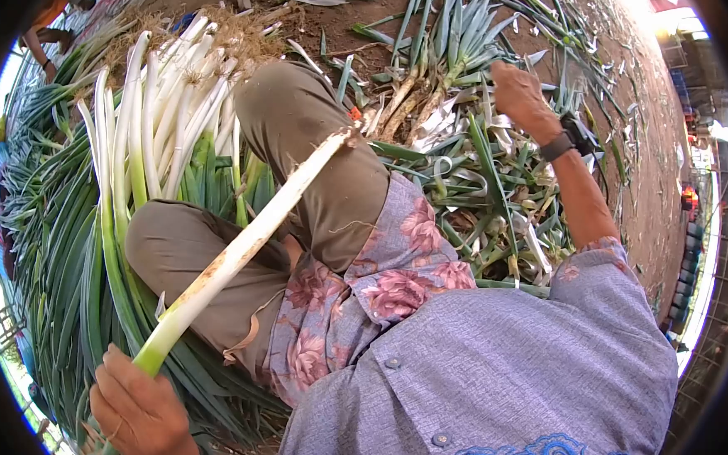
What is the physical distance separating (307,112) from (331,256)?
0.185 m

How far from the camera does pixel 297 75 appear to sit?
9.36 inches

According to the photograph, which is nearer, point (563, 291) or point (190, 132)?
point (563, 291)

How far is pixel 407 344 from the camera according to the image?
0.678 ft

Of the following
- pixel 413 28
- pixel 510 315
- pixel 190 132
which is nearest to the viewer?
pixel 510 315

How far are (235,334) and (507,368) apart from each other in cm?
32.1

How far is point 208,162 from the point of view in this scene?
1.570 ft

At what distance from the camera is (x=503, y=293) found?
0.245 meters

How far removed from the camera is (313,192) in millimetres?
281

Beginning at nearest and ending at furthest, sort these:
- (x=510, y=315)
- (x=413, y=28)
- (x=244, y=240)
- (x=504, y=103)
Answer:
(x=244, y=240)
(x=510, y=315)
(x=504, y=103)
(x=413, y=28)

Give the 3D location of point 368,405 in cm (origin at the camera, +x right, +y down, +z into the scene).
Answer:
(0.4, 14.2, 16.8)

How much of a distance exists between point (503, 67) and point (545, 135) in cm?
11.5

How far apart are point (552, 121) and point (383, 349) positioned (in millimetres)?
358

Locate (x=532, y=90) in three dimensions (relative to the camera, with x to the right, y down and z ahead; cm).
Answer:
(24.4, -19.5, 26.9)

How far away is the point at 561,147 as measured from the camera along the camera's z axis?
0.253 m

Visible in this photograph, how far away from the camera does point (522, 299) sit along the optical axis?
8.74 inches

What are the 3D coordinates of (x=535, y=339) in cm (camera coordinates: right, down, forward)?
(14.2, 9.4, 16.1)

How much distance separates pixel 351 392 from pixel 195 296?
5.69 inches

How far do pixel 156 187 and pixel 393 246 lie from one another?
0.405 m

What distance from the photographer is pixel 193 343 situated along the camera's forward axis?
0.338 meters

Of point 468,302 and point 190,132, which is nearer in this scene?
point 468,302

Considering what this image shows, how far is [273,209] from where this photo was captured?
17.0 cm

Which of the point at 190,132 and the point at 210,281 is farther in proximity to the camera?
the point at 190,132
